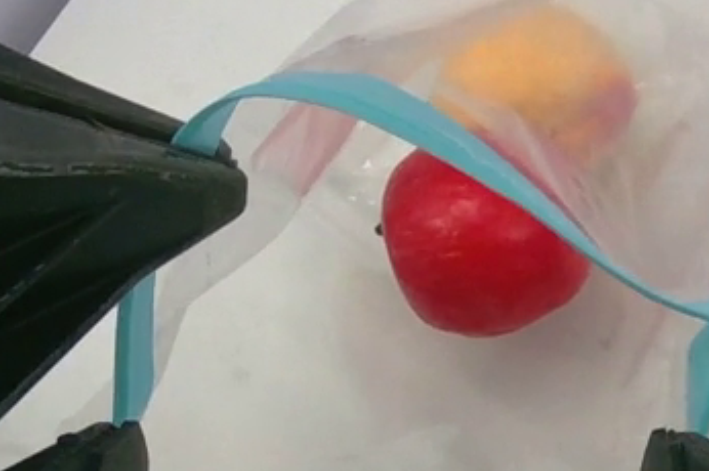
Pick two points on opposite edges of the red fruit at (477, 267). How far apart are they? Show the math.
Real size ~ 7.0 cm
Opposite edges: (381, 209), (549, 311)
Apparent size = sqrt((549 - 381)**2 + (311 - 209)**2) = 197 px
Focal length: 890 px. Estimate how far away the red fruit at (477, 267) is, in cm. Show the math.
Distance = focal length * real size / apparent size = 890 * 7.0 / 197 = 31.6 cm
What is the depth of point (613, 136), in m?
0.39
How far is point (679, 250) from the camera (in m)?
0.36
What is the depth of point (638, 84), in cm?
39.4
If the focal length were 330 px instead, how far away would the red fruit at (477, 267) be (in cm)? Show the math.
Distance = focal length * real size / apparent size = 330 * 7.0 / 197 = 11.7 cm
